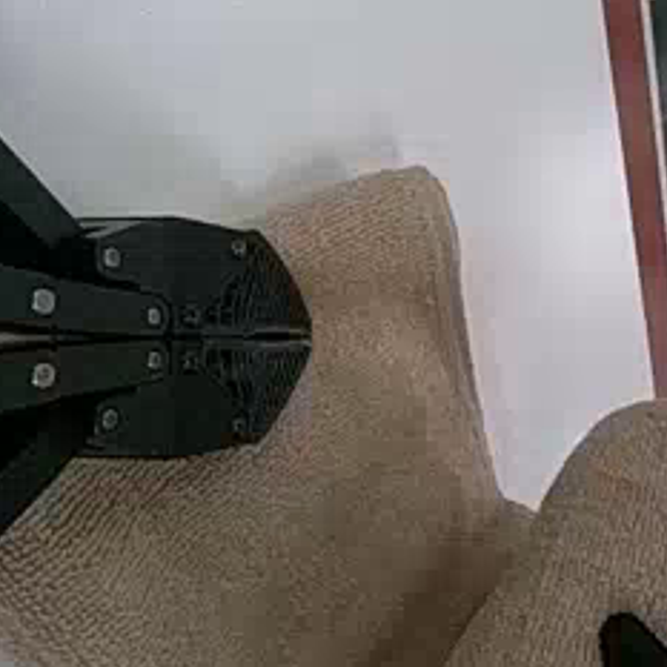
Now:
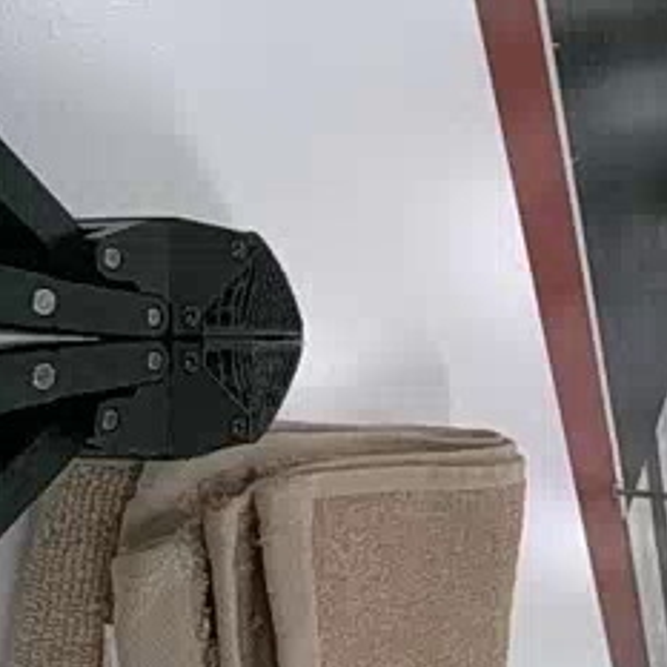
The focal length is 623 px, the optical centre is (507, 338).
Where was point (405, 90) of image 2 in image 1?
out of view
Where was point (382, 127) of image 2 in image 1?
out of view
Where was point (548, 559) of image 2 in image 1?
hidden
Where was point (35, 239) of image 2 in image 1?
on the gripper
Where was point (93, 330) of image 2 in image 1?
on the gripper
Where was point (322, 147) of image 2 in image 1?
out of view
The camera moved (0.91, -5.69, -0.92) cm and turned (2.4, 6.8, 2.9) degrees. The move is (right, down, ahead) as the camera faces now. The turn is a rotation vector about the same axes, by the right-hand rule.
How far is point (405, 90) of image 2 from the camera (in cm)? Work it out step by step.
Match in image 1: out of view, so can't triangulate
Depth: about 31.2 cm
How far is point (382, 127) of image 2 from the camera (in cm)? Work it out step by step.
Match in image 1: out of view, so can't triangulate
Depth: about 29.6 cm
